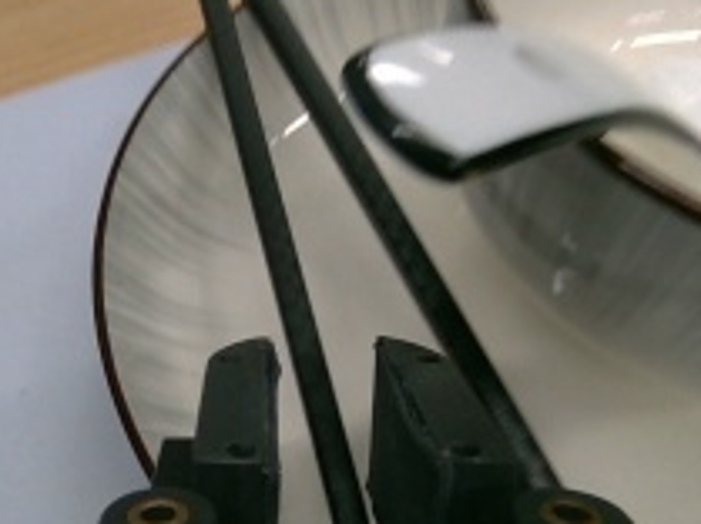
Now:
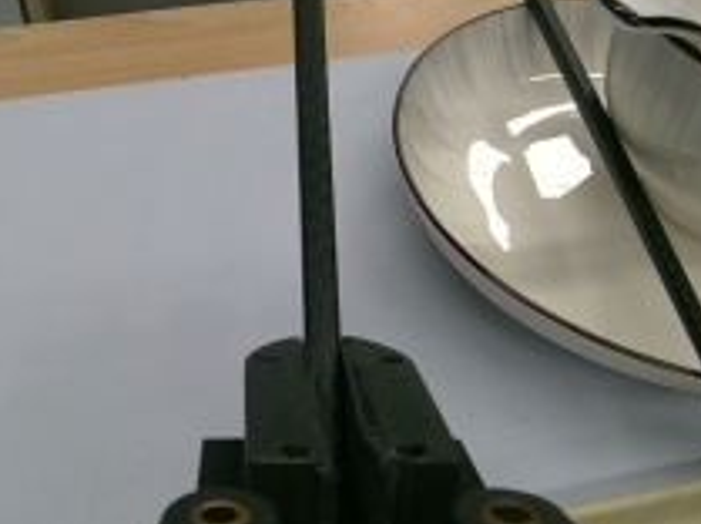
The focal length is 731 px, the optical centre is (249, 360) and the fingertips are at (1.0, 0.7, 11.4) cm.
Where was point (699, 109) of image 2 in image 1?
[605, 214]
